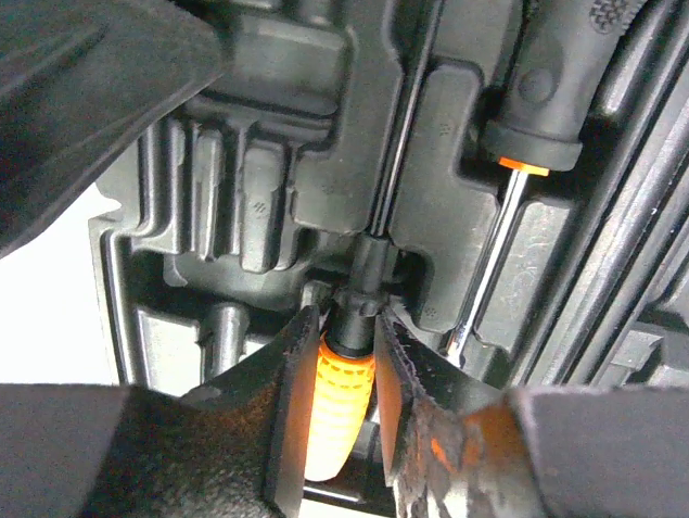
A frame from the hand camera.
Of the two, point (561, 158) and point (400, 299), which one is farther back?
Point (400, 299).
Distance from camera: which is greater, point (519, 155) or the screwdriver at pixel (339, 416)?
The screwdriver at pixel (339, 416).
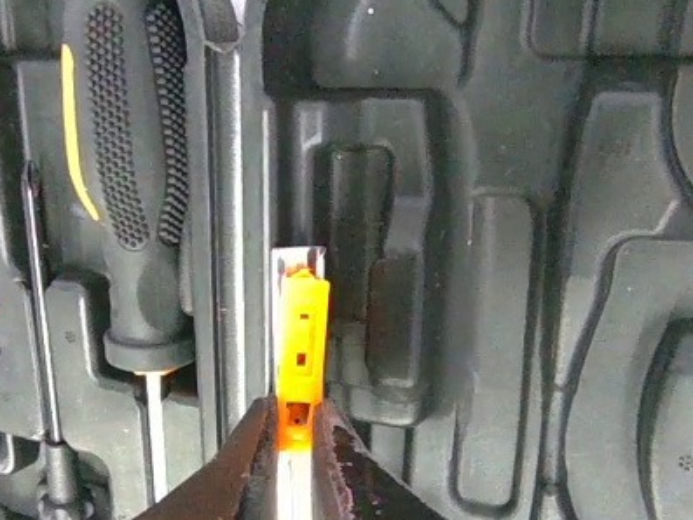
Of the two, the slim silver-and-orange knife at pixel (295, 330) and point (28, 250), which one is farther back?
Point (28, 250).
